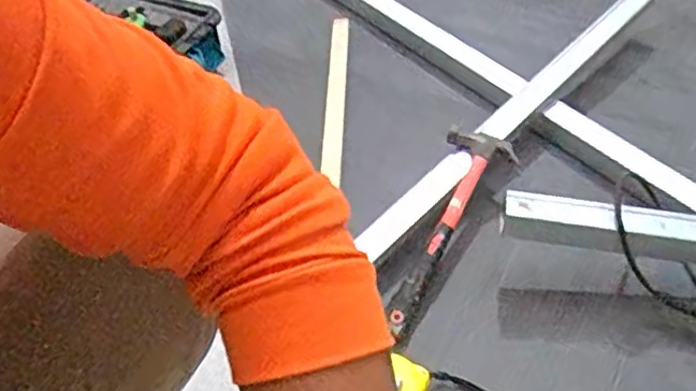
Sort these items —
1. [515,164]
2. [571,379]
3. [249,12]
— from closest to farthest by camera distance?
[571,379]
[515,164]
[249,12]

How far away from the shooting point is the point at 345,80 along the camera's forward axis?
110.9cm

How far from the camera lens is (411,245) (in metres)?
0.783

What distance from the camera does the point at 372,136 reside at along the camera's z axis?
1.109 meters

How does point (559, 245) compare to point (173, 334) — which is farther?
point (559, 245)

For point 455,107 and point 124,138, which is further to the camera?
point 455,107

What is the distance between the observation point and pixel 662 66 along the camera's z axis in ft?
3.455

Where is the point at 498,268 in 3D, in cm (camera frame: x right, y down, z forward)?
(17.1, 8.2, 76.2)

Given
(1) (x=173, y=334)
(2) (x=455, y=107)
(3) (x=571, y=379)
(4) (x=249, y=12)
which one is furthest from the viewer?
(4) (x=249, y=12)

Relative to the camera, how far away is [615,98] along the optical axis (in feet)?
3.522

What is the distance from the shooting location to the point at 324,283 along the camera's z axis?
32.7 centimetres

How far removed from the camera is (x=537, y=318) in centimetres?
74.2

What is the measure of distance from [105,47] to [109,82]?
0.056 feet

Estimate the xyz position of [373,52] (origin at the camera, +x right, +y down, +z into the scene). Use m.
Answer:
(0.042, -0.241, 1.132)

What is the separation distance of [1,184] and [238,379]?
15.0 cm

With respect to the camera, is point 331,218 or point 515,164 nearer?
point 331,218

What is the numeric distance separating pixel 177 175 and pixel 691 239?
1.910 ft

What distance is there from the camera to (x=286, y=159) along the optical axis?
13.78 inches

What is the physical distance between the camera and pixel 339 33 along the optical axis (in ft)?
3.716

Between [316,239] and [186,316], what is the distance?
11.6cm

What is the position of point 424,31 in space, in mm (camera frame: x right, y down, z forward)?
(124, -264, 1084)

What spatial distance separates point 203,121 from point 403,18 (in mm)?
843

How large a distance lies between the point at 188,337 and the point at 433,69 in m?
0.745
